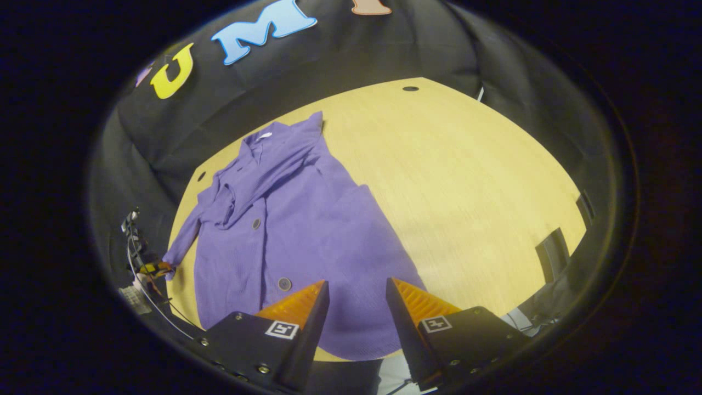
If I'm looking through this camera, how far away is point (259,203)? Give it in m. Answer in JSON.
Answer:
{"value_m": 0.284}
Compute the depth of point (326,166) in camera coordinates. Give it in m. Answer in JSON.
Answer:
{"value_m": 0.265}
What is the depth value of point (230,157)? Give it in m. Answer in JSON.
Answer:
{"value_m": 0.486}
